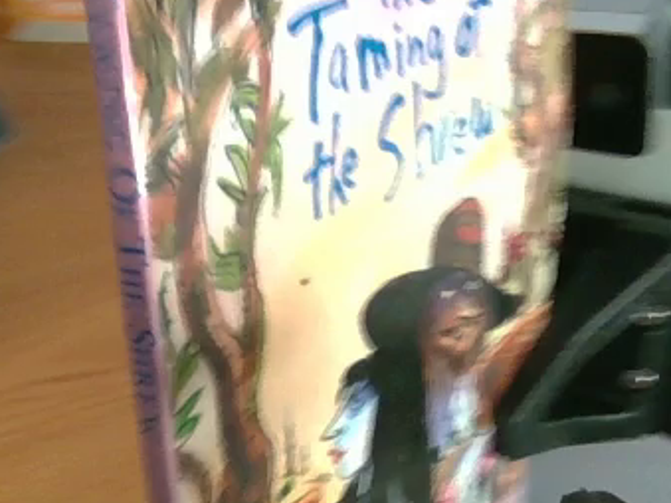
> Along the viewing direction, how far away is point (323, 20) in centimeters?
About 11.1 cm.
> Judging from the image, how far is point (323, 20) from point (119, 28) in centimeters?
About 3.6 cm.
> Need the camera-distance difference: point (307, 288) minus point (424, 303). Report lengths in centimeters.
About -2.9 cm.
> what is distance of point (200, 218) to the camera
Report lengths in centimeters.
About 9.7 cm.
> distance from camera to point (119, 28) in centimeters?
About 8.3 cm.
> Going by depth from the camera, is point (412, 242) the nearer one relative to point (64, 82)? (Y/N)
Y.
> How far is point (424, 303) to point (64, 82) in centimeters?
About 43.3 cm.
